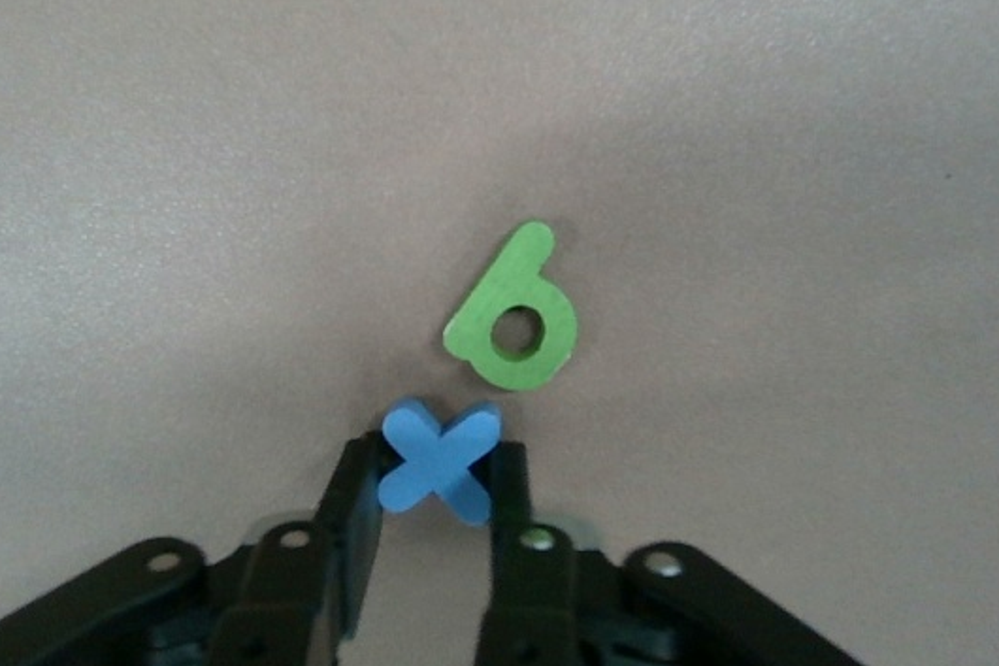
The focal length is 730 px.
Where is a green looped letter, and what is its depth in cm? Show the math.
Pixel: (513, 283)
Endpoints: (481, 277), (574, 344)
Size in the image = √((574 - 481)² + (344 - 277)²) = 115 px
Real size ≈ 2.3 cm
Distance = focal length · real size / size in the image = 730 · 2.3 / 115 = 14.6 cm
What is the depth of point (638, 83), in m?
0.151
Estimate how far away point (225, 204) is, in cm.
15.5
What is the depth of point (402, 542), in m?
0.158
